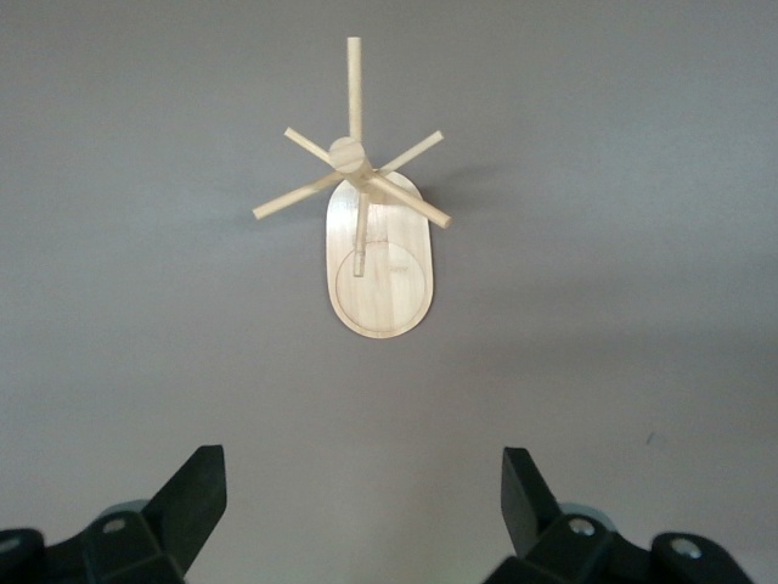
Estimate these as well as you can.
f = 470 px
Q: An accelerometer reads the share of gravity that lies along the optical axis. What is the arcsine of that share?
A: 83°.
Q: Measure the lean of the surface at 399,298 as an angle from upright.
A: 88°.
